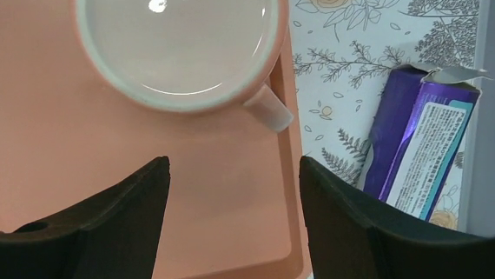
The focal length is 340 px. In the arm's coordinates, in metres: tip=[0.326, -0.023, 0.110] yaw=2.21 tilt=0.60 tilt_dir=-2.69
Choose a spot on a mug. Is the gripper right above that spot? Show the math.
Mug: pixel (181, 3)
Going straight down, the gripper lands at: (219, 112)
Offset right in the image ≈ -0.020 m
Offset up in the image ≈ 0.066 m
Image right, in the arm's axes = (cos(yaw), sin(yaw)) = (cos(2.21), sin(2.21)) = (-0.597, 0.803)
Image up, in the arm's axes = (-sin(yaw), cos(yaw)) = (-0.803, -0.597)
Move = offset right * image right + offset up * image up = -0.020 * (-0.597, 0.803) + 0.066 * (-0.803, -0.597) = (-0.041, -0.055) m
Goal = tip + move = (0.326, -0.023) + (-0.041, -0.055) = (0.285, -0.078) m
Distance to move = sqrt((-0.041)^2 + (-0.055)^2) = 0.069 m
Lined up (within 0.02 m)? 0.069 >= 0.02, so no
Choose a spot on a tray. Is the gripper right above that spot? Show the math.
Tray: pixel (49, 136)
Going straight down, the gripper lands at: (219, 112)
Offset right in the image ≈ -0.110 m
Offset up in the image ≈ -0.013 m
Image right, in the arm's axes = (cos(yaw), sin(yaw)) = (cos(2.21), sin(2.21)) = (-0.597, 0.803)
Image up, in the arm's axes = (-sin(yaw), cos(yaw)) = (-0.803, -0.597)
Move = offset right * image right + offset up * image up = -0.110 * (-0.597, 0.803) + (-0.013) * (-0.803, -0.597) = (0.076, -0.081) m
Goal = tip + move = (0.326, -0.023) + (0.076, -0.081) = (0.402, -0.104) m
Distance to move = sqrt(0.076^2 + (-0.081)^2) = 0.111 m
Lined up (within 0.02 m)? 0.111 >= 0.02, so no
